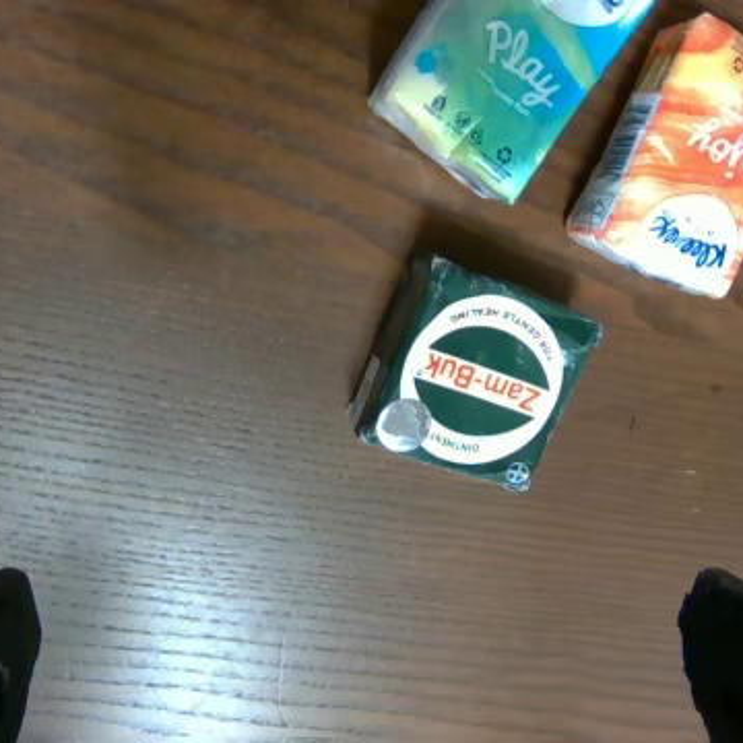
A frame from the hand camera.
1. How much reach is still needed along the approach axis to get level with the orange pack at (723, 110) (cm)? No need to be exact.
15
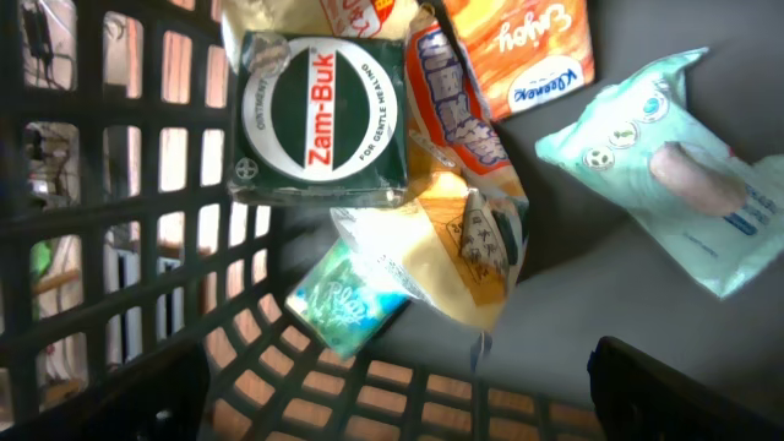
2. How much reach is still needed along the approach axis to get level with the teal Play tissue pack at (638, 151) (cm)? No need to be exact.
12
